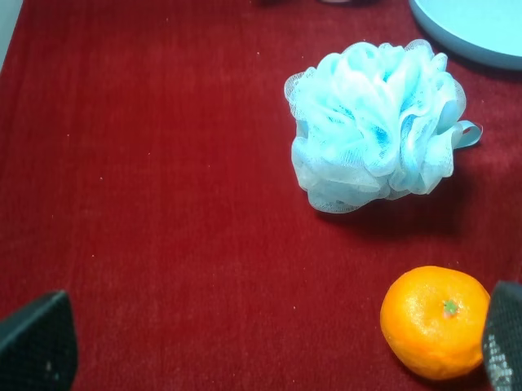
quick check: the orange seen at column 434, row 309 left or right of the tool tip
right
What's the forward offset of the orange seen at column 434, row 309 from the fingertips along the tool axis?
15.9 centimeters
